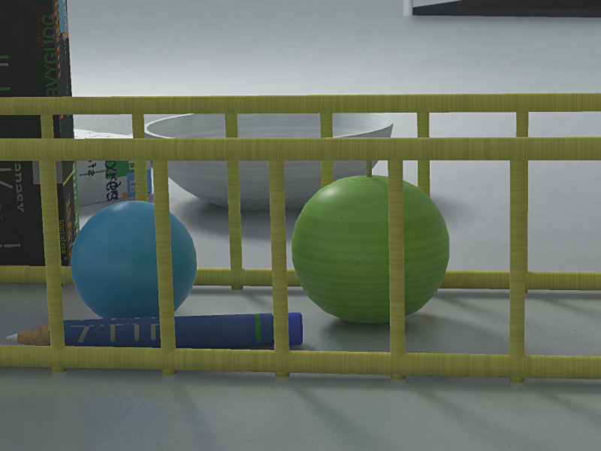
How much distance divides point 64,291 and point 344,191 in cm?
17.2

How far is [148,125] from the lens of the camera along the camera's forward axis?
97.7cm

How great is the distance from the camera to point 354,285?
2.129ft

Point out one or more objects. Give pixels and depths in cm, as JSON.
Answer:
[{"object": "marker", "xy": [185, 331], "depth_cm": 63.9}]

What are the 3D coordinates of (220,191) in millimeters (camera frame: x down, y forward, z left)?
(-21, 921, 49)

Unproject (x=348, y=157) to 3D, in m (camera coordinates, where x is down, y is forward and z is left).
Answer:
(-0.026, 0.580, -0.019)

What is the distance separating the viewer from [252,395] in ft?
1.910

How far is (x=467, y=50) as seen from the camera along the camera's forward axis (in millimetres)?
1991

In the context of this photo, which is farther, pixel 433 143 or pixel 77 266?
pixel 77 266

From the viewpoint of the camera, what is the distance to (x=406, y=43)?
213.1 cm

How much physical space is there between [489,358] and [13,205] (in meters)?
0.314

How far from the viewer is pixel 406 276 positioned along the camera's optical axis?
64.9cm

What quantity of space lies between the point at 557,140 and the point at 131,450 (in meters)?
0.195

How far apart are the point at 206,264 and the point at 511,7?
191.0 centimetres

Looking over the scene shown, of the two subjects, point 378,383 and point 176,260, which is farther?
point 176,260

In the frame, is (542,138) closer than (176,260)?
Yes

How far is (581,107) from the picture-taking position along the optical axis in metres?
0.701

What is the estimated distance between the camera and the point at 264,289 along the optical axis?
2.451 ft
